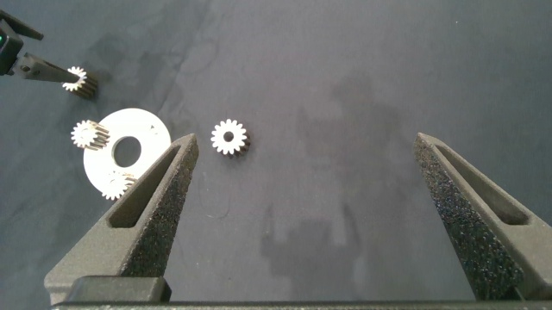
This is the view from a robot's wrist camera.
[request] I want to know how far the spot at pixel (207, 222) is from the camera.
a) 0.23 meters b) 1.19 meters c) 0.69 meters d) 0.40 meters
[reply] d) 0.40 meters
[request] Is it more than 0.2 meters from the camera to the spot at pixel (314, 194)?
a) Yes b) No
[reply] a) Yes
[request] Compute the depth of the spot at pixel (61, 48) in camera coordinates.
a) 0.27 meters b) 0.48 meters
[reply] b) 0.48 meters
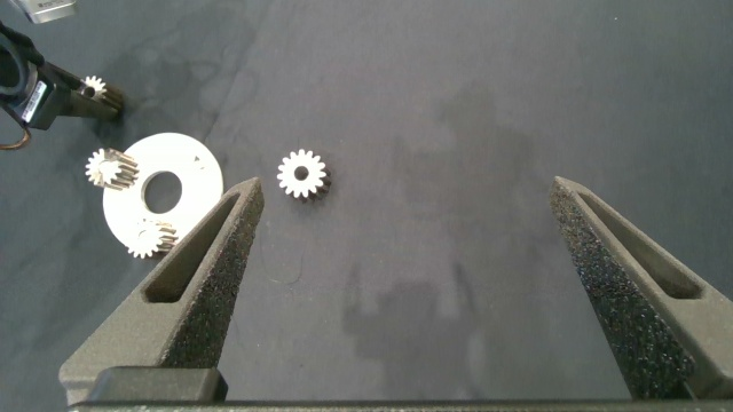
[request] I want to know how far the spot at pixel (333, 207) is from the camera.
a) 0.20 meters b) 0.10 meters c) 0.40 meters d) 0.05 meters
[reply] c) 0.40 meters
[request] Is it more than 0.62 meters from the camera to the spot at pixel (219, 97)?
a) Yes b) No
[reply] b) No
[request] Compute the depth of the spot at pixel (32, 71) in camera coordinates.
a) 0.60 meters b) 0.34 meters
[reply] b) 0.34 meters
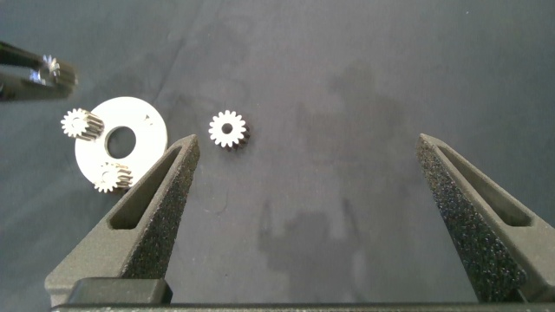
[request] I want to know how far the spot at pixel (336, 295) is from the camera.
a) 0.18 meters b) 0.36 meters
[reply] b) 0.36 meters
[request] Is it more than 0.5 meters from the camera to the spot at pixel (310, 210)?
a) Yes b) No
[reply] b) No
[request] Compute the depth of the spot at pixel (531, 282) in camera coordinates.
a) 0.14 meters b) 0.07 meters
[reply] b) 0.07 meters
